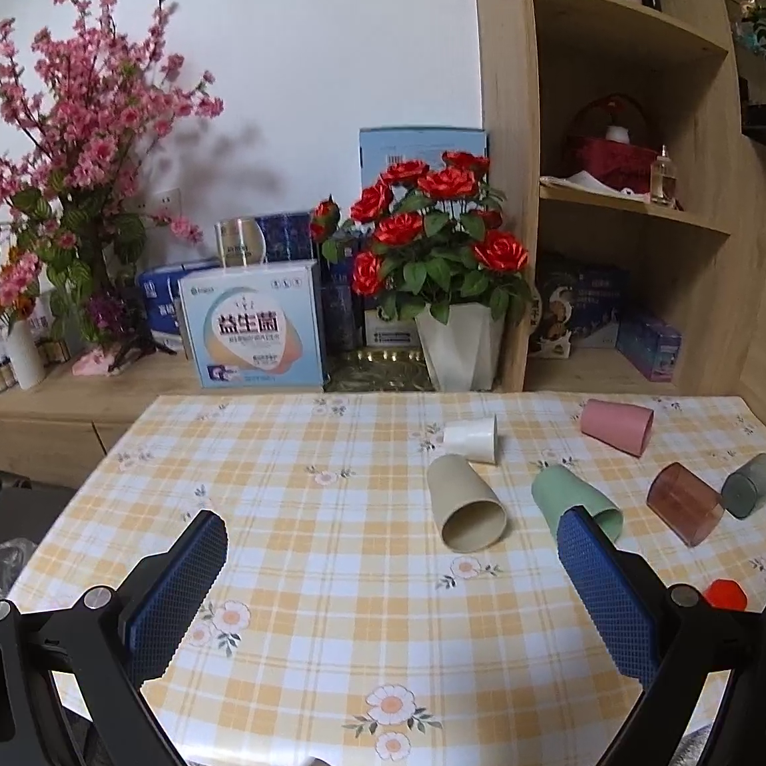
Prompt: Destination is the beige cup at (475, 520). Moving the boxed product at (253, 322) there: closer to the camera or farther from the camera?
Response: Closer

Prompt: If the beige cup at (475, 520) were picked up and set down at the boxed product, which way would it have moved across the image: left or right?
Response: Left

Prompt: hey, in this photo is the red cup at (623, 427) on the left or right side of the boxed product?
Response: Right

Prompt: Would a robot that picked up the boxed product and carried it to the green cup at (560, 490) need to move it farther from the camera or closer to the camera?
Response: Closer

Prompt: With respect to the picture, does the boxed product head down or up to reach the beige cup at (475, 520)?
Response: Down

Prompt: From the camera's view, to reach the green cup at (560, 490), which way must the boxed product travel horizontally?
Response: Right

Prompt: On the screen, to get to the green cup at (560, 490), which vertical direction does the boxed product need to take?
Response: Down

